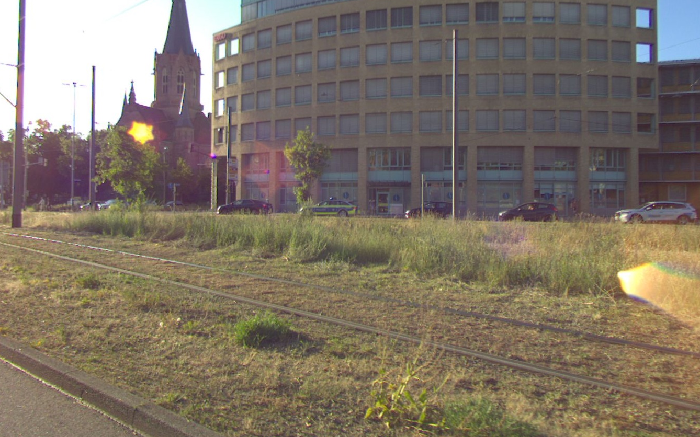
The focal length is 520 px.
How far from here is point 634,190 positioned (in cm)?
5359

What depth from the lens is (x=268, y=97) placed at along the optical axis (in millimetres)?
58918

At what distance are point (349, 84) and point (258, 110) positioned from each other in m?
11.8

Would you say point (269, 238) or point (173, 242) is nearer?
point (269, 238)

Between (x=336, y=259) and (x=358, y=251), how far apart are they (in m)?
0.70

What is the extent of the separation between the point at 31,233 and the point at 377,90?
39826mm

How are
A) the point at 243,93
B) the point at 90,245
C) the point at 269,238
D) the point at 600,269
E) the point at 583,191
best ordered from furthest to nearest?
the point at 243,93, the point at 583,191, the point at 90,245, the point at 269,238, the point at 600,269

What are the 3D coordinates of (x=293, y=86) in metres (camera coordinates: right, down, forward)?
(-6.29, -14.26, 56.86)

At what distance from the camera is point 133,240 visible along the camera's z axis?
15909mm

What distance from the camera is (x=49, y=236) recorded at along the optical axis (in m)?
18.2

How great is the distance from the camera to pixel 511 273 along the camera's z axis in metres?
8.79

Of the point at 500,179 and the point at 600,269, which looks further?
the point at 500,179

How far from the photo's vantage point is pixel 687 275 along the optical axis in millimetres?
7779

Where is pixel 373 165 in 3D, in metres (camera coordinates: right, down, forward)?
(2.69, -5.96, 59.77)

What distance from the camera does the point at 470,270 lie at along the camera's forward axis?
9.14m

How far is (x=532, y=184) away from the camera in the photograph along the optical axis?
51886 millimetres

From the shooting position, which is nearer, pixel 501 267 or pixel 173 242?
pixel 501 267

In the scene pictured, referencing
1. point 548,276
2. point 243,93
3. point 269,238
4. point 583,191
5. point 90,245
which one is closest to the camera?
point 548,276

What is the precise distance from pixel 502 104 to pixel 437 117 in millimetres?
6363

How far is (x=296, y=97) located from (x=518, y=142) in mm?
23670

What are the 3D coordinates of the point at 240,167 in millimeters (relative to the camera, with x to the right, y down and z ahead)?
(-13071, -5943, 61484)

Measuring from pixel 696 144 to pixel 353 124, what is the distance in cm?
3694

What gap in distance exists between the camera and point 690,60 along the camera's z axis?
5723cm
